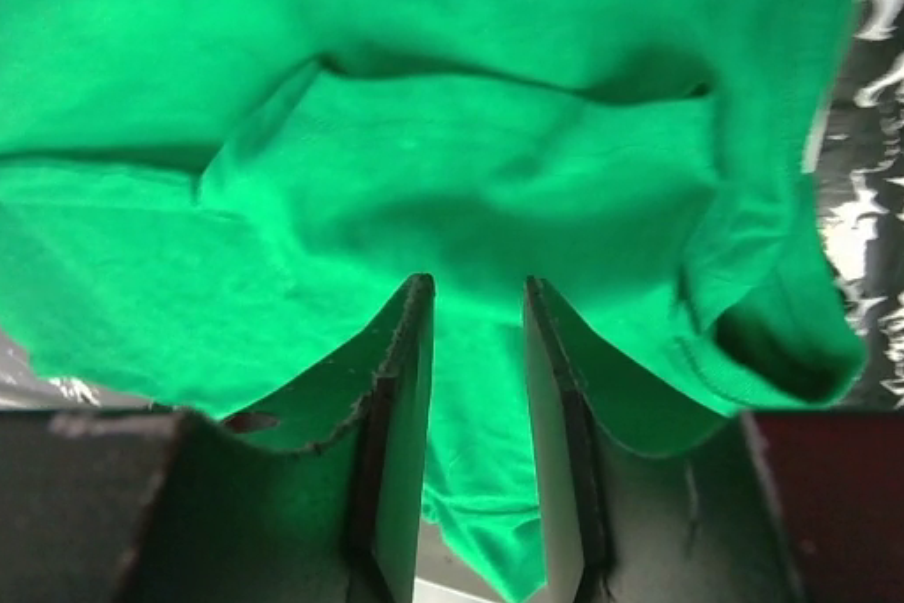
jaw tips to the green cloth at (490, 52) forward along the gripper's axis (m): 0.073
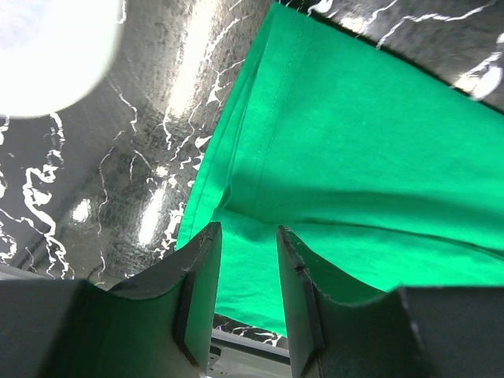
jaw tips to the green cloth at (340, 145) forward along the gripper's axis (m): 0.063
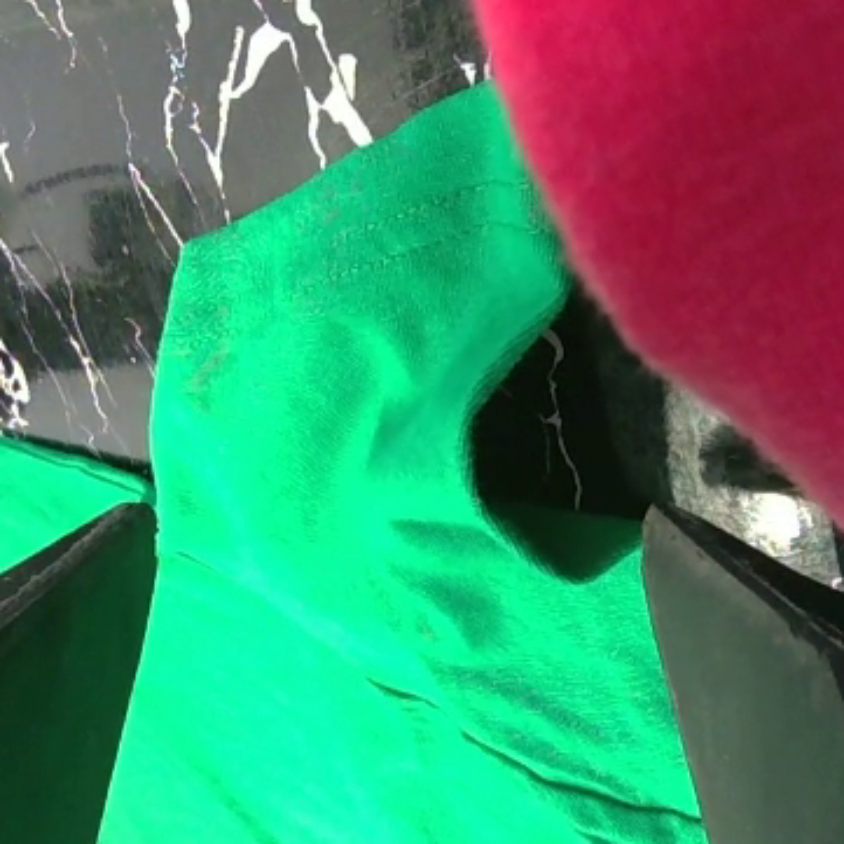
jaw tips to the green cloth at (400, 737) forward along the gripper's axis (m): 0.012
